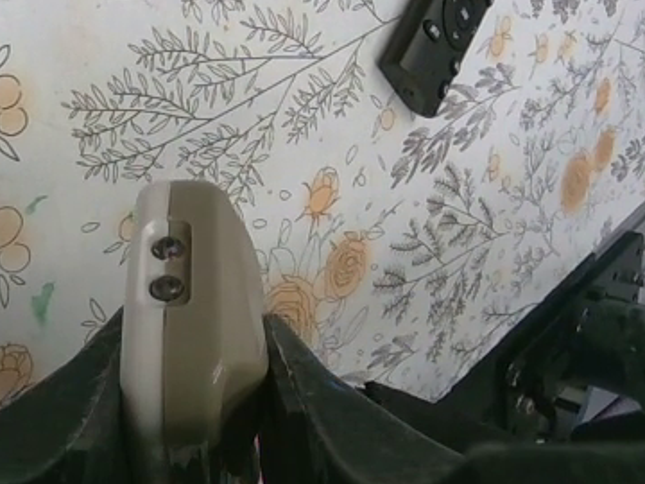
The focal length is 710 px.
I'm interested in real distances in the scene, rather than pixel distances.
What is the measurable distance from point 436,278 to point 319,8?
15.9 cm

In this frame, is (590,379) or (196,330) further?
(590,379)

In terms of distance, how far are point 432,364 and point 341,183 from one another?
5.41 inches

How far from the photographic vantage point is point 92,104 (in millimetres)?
194

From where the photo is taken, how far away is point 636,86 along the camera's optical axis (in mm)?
503

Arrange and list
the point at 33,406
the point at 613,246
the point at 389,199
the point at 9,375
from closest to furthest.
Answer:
the point at 33,406 < the point at 9,375 < the point at 389,199 < the point at 613,246

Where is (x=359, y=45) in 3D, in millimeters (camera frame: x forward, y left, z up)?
(277, -14, 76)

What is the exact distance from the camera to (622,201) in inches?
21.08

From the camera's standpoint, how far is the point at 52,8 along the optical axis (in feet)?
0.58

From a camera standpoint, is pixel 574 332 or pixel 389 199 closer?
pixel 389 199

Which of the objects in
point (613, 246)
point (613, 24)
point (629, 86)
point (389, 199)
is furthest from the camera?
point (613, 246)

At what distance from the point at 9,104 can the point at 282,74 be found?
0.337ft

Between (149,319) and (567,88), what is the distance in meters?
0.38

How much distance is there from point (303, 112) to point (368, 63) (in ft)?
0.13

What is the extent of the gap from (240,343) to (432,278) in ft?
0.86

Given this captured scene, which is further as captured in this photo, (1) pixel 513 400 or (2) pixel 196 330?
(1) pixel 513 400

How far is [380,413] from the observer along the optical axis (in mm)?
93

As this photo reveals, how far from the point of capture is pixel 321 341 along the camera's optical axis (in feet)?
0.99

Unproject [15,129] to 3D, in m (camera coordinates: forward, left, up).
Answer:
(0.178, 0.082, 0.030)

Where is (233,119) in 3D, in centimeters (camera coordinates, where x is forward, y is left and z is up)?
(23.7, 3.0, 4.2)

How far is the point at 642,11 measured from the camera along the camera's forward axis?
48.0cm

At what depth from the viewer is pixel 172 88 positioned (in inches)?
8.44

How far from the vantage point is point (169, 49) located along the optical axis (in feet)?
0.69
